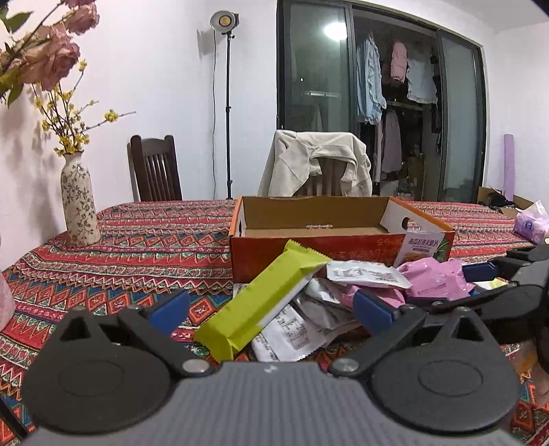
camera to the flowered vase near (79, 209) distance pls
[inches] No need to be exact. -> 16 inches.
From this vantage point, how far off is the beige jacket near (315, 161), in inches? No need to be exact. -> Maybe 51 inches.
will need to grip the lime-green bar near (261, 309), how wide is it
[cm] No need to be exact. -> 4 centimeters or so.
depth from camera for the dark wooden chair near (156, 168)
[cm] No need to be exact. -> It's about 102 centimeters away.
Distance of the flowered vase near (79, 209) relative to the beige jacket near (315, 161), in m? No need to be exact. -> roughly 1.12 meters
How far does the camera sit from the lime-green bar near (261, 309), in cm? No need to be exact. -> The depth is 22 centimeters.
